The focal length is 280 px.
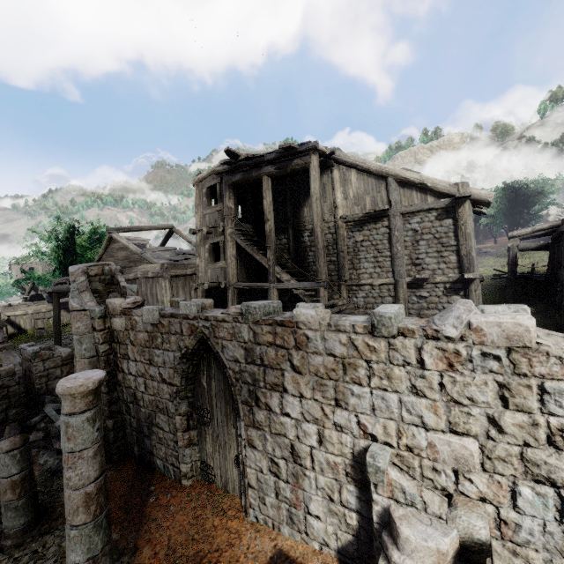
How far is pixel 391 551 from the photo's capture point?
360 cm

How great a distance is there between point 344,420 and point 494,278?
61.4 feet

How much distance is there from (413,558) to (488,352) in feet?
8.73

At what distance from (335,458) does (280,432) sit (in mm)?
1065

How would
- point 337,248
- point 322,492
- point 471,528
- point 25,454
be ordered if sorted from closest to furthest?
1. point 471,528
2. point 322,492
3. point 25,454
4. point 337,248

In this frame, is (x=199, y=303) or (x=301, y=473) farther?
(x=199, y=303)

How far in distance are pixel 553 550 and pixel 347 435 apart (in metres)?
2.53

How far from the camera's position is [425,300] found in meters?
11.3

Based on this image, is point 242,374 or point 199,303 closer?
point 242,374

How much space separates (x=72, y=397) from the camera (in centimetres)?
389

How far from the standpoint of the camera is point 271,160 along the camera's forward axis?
39.2 ft

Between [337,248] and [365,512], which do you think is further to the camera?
[337,248]

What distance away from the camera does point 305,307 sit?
5.48m

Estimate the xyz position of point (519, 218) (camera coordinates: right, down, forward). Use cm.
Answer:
(3087, -819, 3666)

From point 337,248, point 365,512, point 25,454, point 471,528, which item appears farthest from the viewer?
point 337,248

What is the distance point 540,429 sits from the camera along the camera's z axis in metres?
3.26

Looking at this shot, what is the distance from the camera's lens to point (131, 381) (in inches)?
306

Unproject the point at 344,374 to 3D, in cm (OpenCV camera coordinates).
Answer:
(100, 148, 454)

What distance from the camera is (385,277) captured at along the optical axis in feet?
39.5

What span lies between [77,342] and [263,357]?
19.7 feet

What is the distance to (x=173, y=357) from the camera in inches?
265

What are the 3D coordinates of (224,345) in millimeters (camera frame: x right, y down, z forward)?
(-1202, 1312, 5871)

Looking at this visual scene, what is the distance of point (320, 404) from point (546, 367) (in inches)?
119
